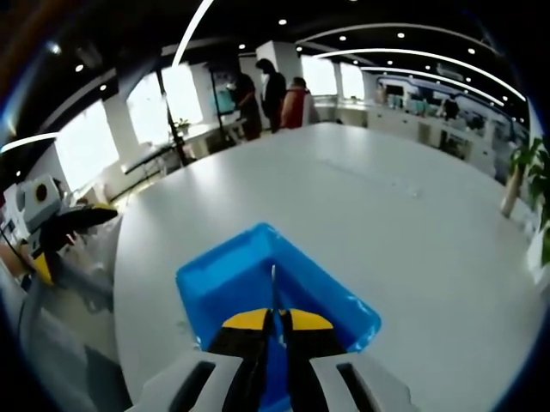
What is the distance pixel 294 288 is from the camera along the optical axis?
19.5 cm

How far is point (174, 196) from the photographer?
0.458 m

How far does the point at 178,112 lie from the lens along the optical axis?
2.928 meters

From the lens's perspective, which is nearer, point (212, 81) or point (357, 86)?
point (212, 81)

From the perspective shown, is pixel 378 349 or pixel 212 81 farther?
pixel 212 81

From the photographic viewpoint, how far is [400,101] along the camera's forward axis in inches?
116.84

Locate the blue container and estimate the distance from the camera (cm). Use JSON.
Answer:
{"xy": [226, 277], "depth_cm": 21.2}

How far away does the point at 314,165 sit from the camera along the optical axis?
1.558ft

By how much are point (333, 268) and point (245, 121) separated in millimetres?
2264

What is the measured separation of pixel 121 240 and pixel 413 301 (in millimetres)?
577

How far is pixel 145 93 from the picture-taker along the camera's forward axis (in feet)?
7.526

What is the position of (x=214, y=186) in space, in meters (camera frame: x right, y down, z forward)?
(-0.167, -0.089, 0.460)

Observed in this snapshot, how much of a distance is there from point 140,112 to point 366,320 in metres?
4.318

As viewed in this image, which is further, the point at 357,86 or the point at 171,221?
the point at 357,86

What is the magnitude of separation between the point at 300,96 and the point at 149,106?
10.690 feet

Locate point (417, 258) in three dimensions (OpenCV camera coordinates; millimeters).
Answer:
(194, 54, 195)

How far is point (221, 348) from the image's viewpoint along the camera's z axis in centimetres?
5.6

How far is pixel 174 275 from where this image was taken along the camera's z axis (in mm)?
237
